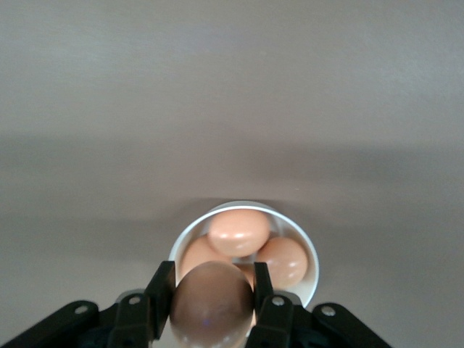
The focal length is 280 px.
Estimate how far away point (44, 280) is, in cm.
28.2
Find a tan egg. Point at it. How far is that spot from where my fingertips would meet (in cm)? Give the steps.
Where the fingertips would meet: at (215, 277), depth ≈ 16.4 cm
Tan egg: at (284, 255), depth ≈ 22.1 cm
Forward = object depth − fingertip depth = 22.1 − 16.4 = 5.7 cm
Right of the fingertips ≈ 5.1 cm
Down from the fingertips ≈ 0.4 cm
Total distance = √(forward² + right² + down²) = √(5.7² + 5.1² + 0.4²) = 7.7 cm
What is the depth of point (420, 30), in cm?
21.8
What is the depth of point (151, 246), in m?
0.27
